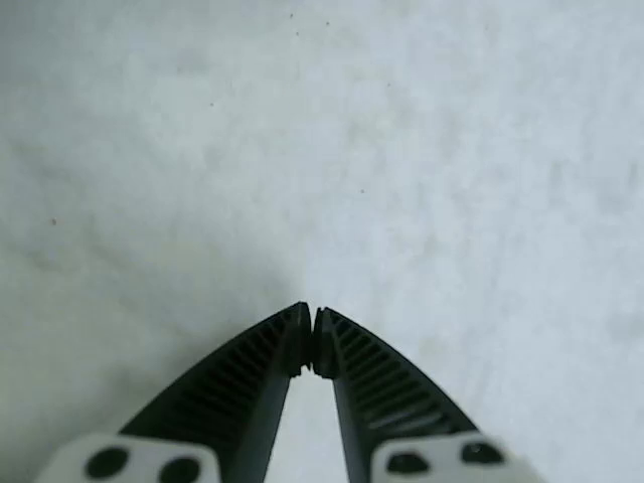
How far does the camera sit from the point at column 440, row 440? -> ~7.9 cm
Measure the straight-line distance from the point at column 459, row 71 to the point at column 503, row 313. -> ~9.3 cm
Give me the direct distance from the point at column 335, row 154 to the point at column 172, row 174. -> ~5.4 cm
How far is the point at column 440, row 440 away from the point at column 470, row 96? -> ~13.4 cm
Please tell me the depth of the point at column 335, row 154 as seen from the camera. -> ~15.6 cm
